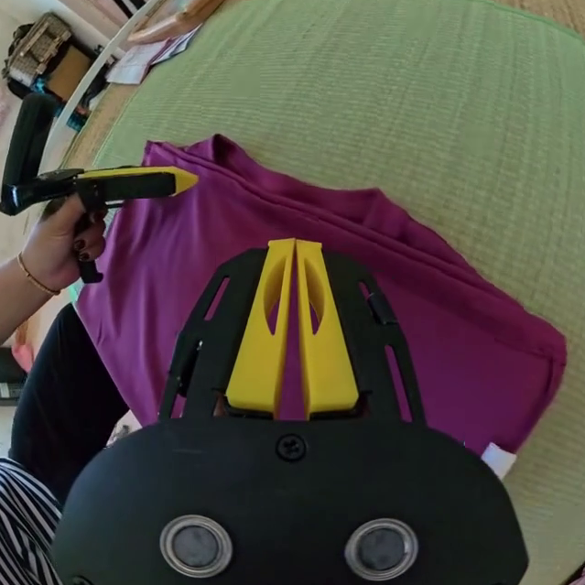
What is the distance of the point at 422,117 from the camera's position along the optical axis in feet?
0.60

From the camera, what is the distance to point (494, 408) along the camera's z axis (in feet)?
0.45

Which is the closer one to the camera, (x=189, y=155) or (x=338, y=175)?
(x=338, y=175)

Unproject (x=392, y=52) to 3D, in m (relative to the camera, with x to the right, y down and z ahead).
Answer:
(0.117, -0.267, 0.194)

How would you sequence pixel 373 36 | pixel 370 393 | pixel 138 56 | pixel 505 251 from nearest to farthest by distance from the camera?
pixel 370 393
pixel 505 251
pixel 373 36
pixel 138 56

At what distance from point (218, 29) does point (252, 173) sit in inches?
16.83

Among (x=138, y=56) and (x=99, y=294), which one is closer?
(x=99, y=294)

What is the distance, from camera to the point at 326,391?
6.7 centimetres

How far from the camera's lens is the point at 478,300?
0.15m

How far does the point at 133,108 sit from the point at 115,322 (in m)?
0.47

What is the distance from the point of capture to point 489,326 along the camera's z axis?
0.492 feet

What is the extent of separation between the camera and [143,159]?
1.057 feet

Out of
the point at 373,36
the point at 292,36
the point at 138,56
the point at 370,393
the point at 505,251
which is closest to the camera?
the point at 370,393

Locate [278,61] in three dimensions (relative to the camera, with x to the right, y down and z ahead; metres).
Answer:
(-0.019, -0.309, 0.255)

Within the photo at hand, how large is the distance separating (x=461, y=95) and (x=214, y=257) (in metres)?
0.30

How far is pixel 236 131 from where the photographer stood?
270 mm

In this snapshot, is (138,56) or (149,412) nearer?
(149,412)

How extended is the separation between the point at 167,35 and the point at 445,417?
869 millimetres

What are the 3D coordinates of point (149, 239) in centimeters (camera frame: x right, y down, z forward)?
(-18.8, -6.4, 29.9)

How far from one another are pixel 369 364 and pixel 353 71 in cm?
30.4

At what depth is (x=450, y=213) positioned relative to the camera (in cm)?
17.5

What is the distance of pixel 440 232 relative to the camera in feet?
0.58

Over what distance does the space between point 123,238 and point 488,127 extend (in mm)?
457
